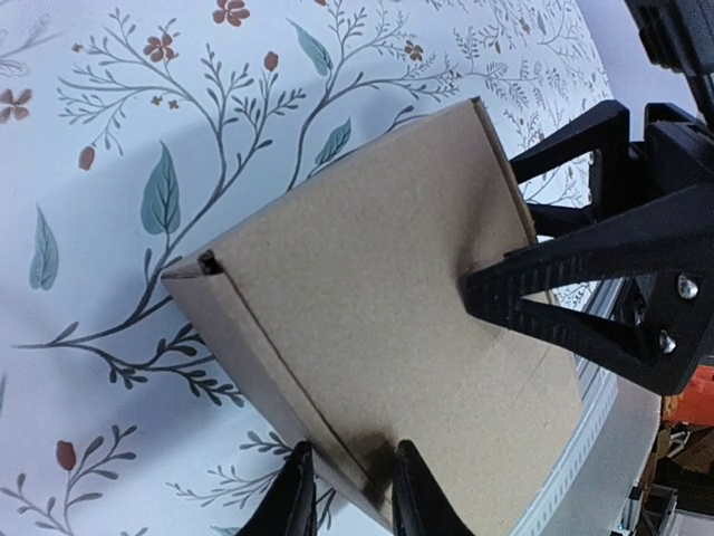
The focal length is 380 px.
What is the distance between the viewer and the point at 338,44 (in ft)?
0.527

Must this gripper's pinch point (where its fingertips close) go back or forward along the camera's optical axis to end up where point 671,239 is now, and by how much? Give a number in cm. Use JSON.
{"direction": "back", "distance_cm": 2.6}

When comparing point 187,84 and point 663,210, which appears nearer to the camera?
point 663,210

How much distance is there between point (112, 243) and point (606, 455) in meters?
0.543

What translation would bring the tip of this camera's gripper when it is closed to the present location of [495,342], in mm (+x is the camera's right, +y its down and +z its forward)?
(47, -26, 27)

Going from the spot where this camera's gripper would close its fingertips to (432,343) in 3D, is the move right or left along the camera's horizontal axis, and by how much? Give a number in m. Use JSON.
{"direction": "right", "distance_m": 0.022}

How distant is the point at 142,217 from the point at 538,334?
0.132m

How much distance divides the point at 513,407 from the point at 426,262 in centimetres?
7.0

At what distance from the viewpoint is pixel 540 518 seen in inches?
10.49

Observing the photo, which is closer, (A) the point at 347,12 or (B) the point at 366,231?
(B) the point at 366,231

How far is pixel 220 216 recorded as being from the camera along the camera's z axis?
5.09 inches

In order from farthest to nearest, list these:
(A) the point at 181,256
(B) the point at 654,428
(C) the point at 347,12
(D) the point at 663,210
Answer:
(B) the point at 654,428
(C) the point at 347,12
(A) the point at 181,256
(D) the point at 663,210

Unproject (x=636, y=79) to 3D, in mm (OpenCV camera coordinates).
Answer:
(429, -277, 421)

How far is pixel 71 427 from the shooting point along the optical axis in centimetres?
9.4

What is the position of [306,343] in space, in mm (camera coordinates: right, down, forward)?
(-10, 18, 82)

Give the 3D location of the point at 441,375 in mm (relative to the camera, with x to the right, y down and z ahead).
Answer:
(25, 33, 105)

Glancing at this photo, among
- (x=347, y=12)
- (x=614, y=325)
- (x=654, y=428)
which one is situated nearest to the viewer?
(x=614, y=325)

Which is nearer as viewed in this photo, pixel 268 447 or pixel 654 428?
pixel 268 447

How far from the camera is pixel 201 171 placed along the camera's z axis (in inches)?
4.94

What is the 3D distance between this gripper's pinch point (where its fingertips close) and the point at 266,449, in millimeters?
58

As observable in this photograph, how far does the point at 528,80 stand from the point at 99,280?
317 mm

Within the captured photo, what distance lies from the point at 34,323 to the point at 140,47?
103 millimetres

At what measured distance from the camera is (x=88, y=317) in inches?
4.00

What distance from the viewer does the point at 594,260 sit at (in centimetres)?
8.2

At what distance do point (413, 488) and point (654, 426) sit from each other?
0.878 metres

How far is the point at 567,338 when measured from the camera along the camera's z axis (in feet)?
0.327

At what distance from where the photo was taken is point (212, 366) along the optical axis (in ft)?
0.411
